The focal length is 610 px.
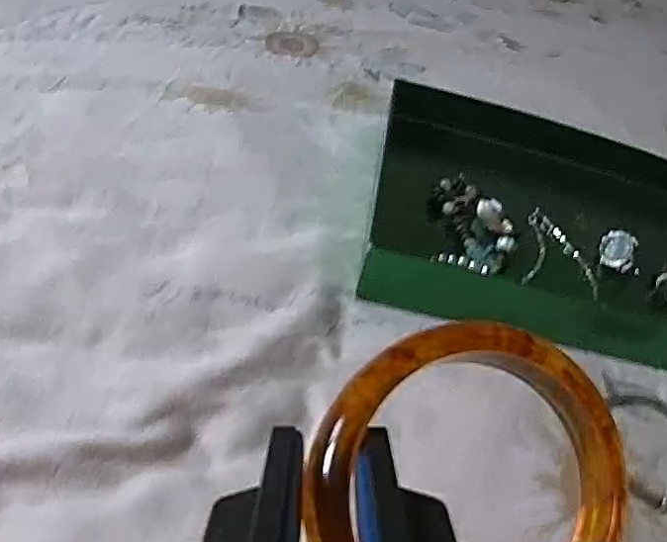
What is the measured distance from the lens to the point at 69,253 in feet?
0.966

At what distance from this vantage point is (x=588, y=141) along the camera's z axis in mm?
456

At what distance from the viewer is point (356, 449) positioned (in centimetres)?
11.2

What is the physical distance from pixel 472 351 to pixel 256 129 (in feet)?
1.046

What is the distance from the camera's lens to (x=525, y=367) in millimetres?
134

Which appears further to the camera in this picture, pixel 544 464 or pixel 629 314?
pixel 629 314

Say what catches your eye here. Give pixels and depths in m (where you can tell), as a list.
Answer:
- green tray (577, 325): 0.295 m
- amber bangle (463, 469)

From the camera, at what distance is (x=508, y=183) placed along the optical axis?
42.4 cm

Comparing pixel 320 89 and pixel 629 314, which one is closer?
pixel 629 314

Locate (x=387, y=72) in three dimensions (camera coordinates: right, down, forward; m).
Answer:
(0.049, -0.181, 0.536)

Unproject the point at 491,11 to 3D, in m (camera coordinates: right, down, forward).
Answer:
(0.228, -0.377, 0.806)

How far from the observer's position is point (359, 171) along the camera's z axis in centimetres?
39.7

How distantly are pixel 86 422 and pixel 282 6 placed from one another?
0.551 metres

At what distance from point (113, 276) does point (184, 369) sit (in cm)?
6.8

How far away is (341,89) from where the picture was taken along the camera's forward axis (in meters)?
0.488

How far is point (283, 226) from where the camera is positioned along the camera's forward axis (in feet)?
1.108

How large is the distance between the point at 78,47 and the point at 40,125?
145 millimetres

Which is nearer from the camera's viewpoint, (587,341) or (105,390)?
(105,390)
